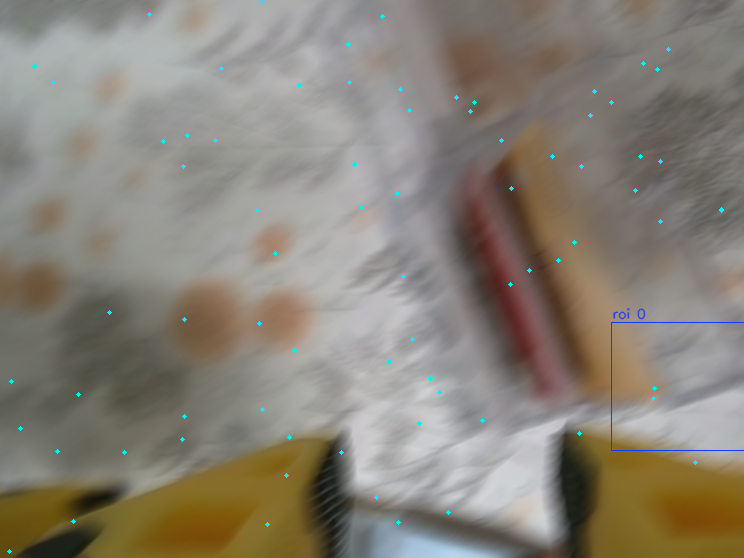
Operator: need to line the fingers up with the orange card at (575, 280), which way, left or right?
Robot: right
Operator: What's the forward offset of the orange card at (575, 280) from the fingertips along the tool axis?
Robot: 8.7 cm
